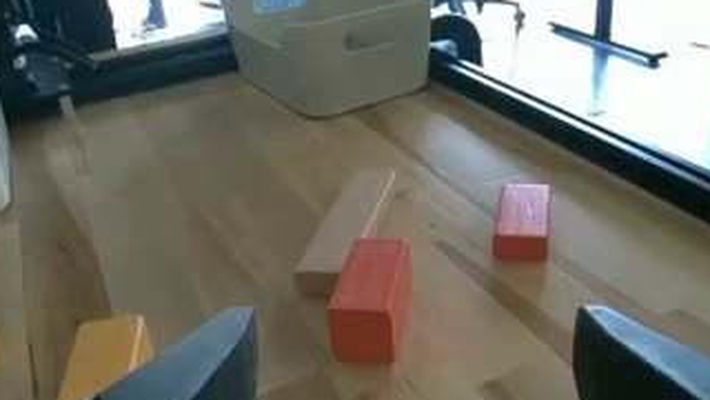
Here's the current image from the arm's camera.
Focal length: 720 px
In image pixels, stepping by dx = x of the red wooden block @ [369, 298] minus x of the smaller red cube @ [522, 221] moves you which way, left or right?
left
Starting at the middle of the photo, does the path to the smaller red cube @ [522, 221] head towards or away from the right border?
towards
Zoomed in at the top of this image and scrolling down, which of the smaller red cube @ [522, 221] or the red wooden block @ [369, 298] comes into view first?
the smaller red cube
